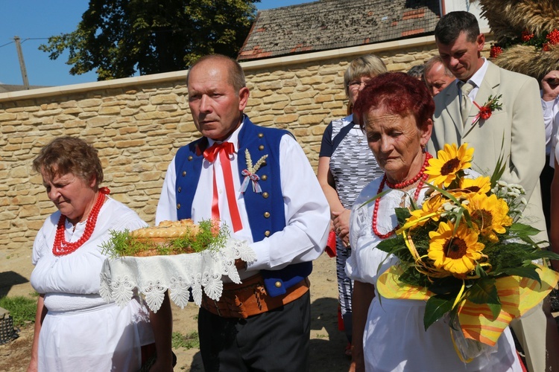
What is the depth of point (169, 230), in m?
2.213
